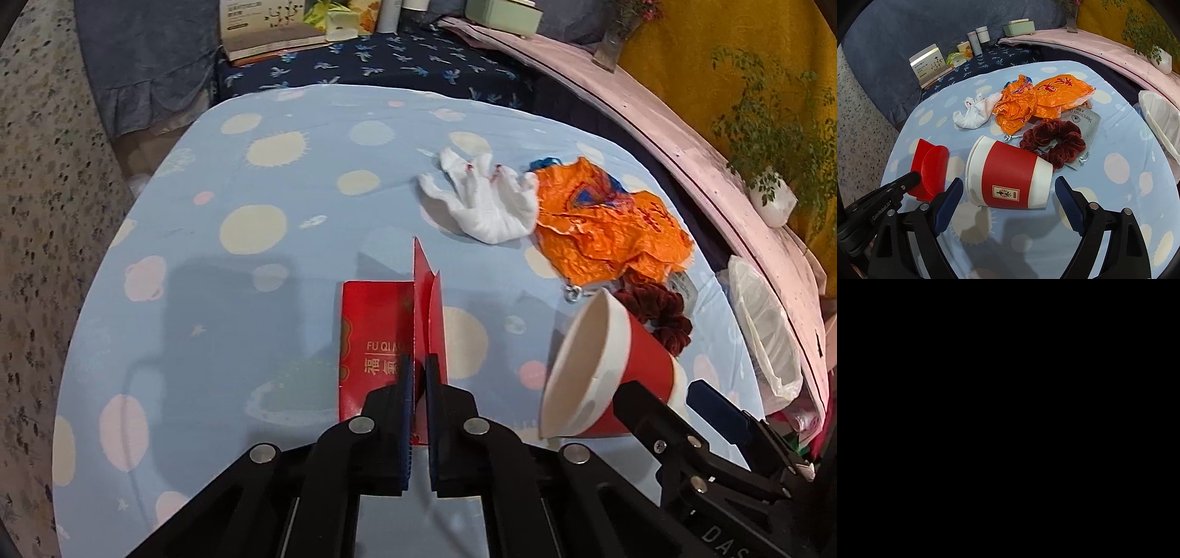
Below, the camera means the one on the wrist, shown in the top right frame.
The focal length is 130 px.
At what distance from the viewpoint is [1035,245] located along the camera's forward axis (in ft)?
0.380

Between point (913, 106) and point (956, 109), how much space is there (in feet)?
2.210

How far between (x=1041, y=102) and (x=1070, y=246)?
19.5 cm

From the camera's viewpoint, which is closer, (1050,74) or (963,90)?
(1050,74)

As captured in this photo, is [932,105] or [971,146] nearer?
[971,146]

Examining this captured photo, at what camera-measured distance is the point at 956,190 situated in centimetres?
9.7

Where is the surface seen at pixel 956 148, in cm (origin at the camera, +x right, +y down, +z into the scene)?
(-9.6, 0.7, 22.8)

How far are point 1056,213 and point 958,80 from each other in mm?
601

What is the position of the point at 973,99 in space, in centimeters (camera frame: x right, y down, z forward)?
(-8.9, -11.2, 31.0)

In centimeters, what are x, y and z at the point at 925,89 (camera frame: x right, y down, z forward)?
(-47.0, -30.7, 58.7)

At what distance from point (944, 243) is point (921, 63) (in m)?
0.909

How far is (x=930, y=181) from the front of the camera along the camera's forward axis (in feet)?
0.527

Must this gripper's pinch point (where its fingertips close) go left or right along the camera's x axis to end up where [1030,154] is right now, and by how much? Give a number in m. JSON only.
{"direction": "right", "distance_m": 0.021}

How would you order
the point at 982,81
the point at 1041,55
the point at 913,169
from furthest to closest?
the point at 1041,55 → the point at 982,81 → the point at 913,169

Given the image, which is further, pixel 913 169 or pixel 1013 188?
pixel 913 169

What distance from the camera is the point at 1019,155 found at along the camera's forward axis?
136 mm

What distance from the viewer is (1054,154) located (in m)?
0.151

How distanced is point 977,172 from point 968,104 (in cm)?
17.8

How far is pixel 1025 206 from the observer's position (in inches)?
5.00

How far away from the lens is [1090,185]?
0.460 feet

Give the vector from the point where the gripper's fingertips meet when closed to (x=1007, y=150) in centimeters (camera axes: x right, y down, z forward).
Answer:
(-0.3, -3.0, 1.2)

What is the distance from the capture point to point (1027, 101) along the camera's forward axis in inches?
7.56

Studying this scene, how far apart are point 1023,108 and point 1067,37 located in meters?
0.717

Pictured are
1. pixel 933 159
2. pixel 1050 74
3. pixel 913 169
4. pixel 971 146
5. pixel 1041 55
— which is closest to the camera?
pixel 913 169

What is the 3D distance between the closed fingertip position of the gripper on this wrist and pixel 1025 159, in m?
0.026

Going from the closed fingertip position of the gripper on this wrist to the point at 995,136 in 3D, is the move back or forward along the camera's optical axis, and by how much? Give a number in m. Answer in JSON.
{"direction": "forward", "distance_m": 0.094}

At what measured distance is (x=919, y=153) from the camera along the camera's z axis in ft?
0.538
